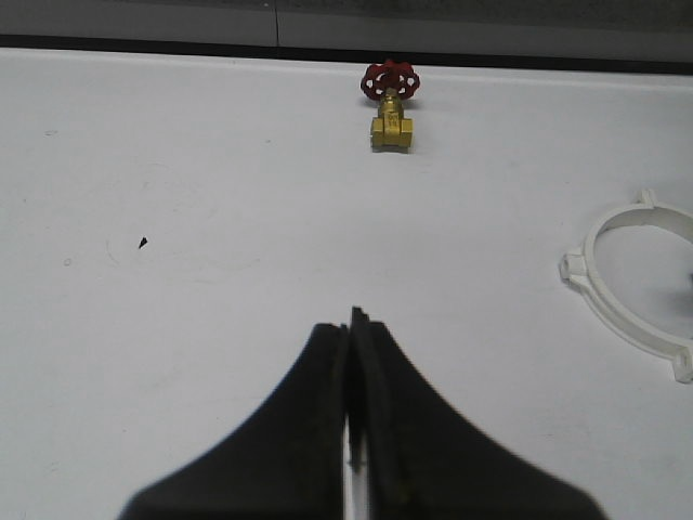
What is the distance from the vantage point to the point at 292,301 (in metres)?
0.369

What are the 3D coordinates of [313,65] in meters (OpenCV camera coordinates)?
(-0.034, -0.169, 0.528)

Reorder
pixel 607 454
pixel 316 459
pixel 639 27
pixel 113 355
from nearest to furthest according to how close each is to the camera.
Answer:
pixel 316 459
pixel 607 454
pixel 113 355
pixel 639 27

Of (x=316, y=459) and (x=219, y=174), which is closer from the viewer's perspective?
(x=316, y=459)

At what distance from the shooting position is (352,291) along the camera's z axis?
376 mm

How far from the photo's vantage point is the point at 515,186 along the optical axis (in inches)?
17.41

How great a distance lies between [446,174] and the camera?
0.447 m

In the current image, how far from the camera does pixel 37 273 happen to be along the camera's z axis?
37.3 cm

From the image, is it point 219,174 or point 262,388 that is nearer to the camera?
point 262,388

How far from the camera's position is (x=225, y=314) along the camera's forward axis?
1.184 ft

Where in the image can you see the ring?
(633,335)

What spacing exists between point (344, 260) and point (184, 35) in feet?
0.974

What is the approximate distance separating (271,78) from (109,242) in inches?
8.73

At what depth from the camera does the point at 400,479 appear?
0.211 feet

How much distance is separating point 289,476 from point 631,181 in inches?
18.34

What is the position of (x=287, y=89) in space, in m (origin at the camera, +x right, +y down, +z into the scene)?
(-0.057, -0.139, 0.505)

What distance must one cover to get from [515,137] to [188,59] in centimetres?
32.2

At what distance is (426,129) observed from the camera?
1.574ft
